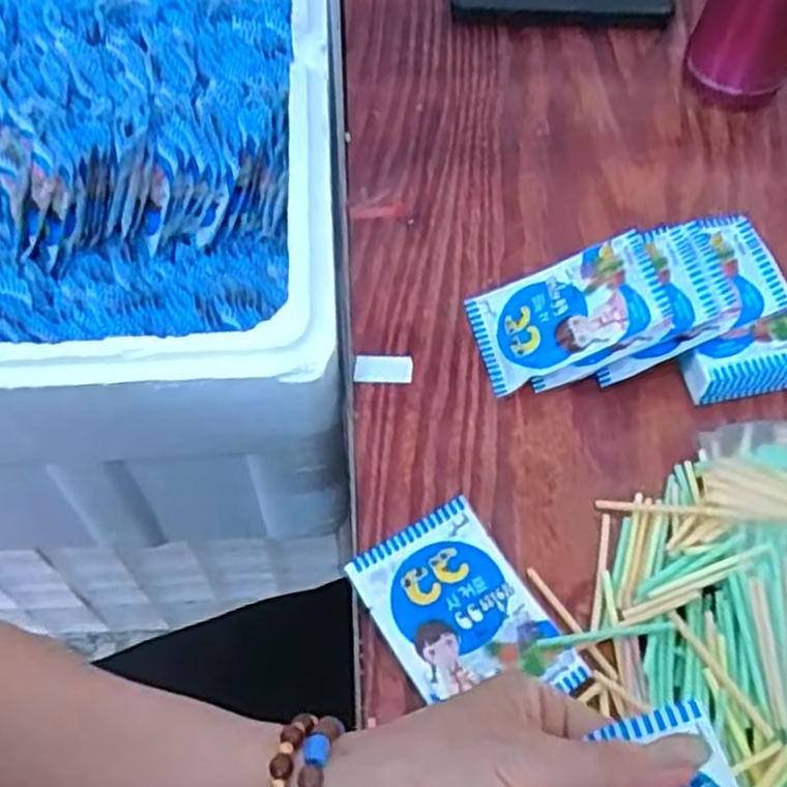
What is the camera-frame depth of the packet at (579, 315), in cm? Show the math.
Opposite edges: (477, 349), (656, 278)
Physical size across the line of sight ~ 10.7 cm
Size in pixels = sqrt((656 - 477)**2 + (349 - 278)**2) = 193 px
Focal length ~ 830 px
Distance = focal length * physical size / size in pixels = 830 * 10.7 / 193 = 46.0 cm
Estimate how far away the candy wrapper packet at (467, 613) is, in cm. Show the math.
Opposite edges: (447, 502), (574, 693)
Physical size across the line of sight ~ 10.8 cm
Size in pixels = sqrt((574 - 447)**2 + (693 - 502)**2) = 229 px
Distance = focal length * physical size / size in pixels = 830 * 10.8 / 229 = 39.1 cm
